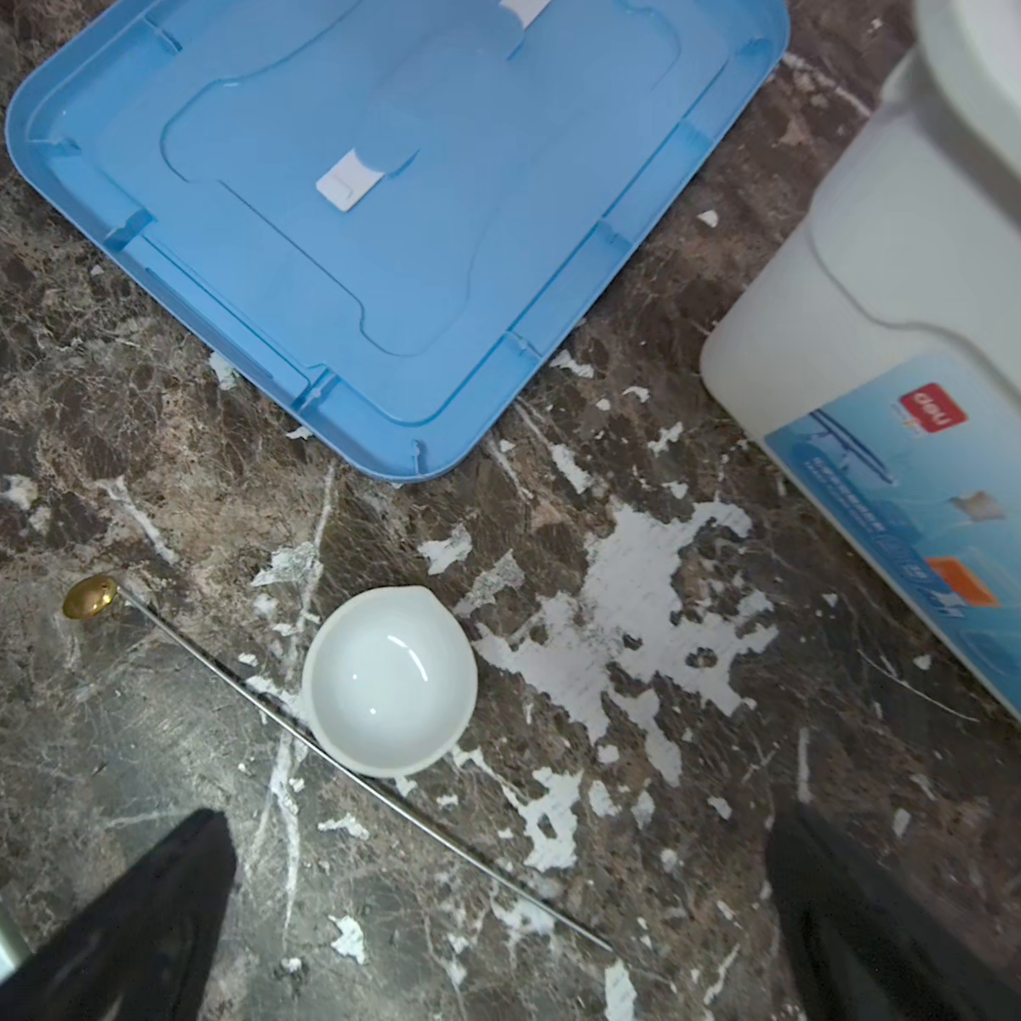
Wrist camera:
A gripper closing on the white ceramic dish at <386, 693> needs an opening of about 64 millimeters.
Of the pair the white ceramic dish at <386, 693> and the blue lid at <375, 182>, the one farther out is the blue lid.
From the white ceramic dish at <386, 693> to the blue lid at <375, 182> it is 218 millimeters.
